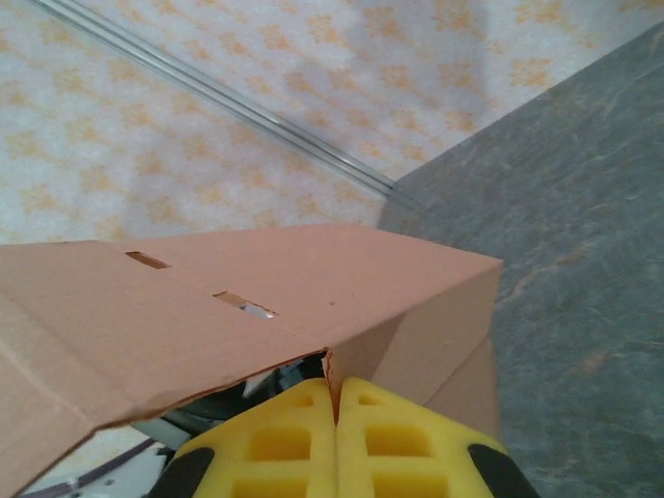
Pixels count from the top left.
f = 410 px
### How far does the box located at (x=208, y=322) lie from the point of view of this shot?
a. 84 mm
b. 135 mm
c. 215 mm
a

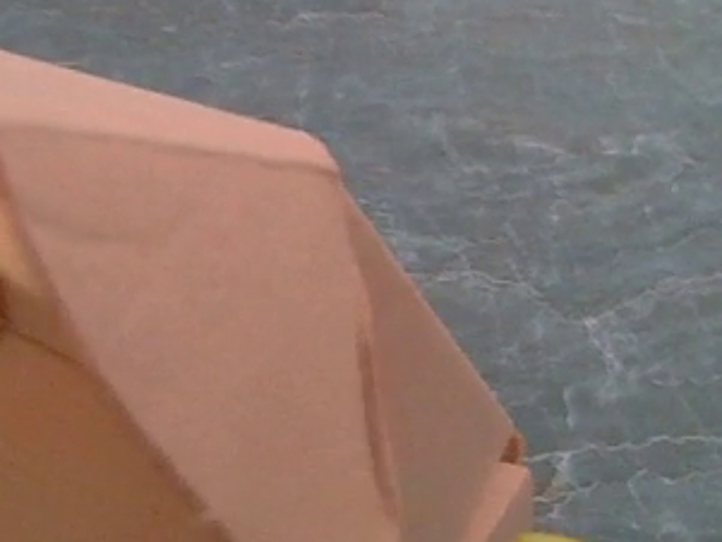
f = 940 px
### How far does the surface at (x=310, y=56) lie from the point of view of this shot?
a. 125 mm
b. 574 mm
c. 345 mm
d. 208 mm
c

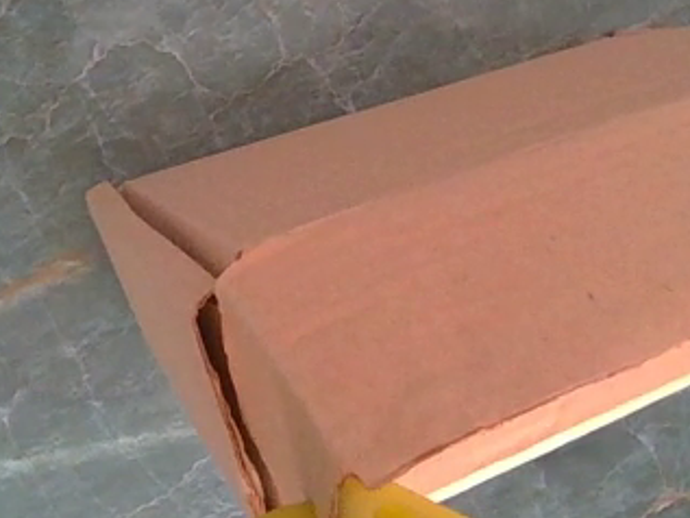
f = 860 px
### How far does the box located at (x=569, y=231) lie from the point of view of this shot?
a. 376 mm
b. 238 mm
c. 96 mm
d. 151 mm
c

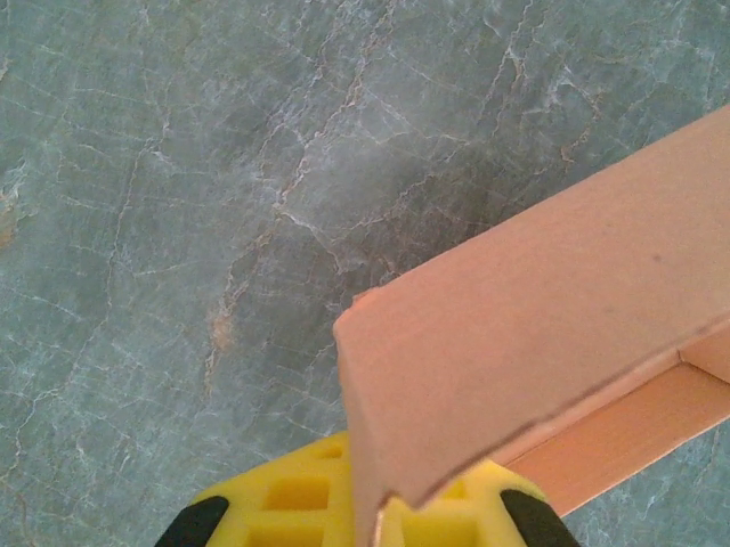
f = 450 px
### How far does the surface at (x=230, y=396) lie from the point of view of this shot?
a. 121 mm
b. 209 mm
c. 360 mm
d. 621 mm
b

